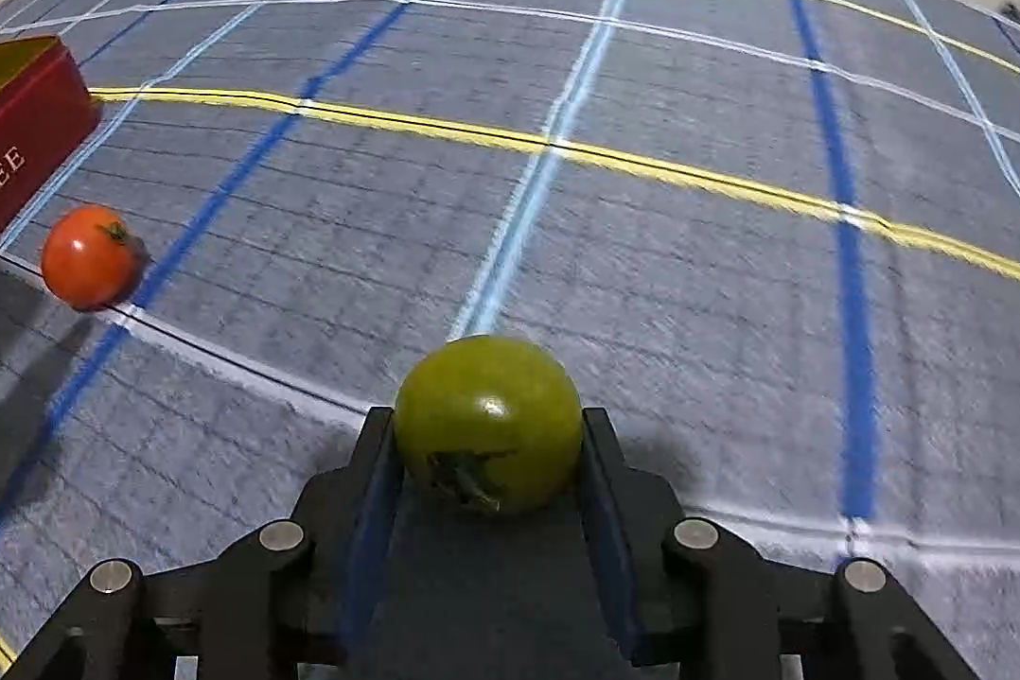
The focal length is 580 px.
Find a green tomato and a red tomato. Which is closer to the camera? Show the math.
Green tomato: at (486, 412), depth ≈ 9.9 cm
Red tomato: at (92, 259), depth ≈ 14.6 cm
Depths: 9.9 < 14.6
Answer: green tomato
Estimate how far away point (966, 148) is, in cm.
19.1
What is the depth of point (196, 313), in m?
0.157
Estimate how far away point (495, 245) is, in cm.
16.7
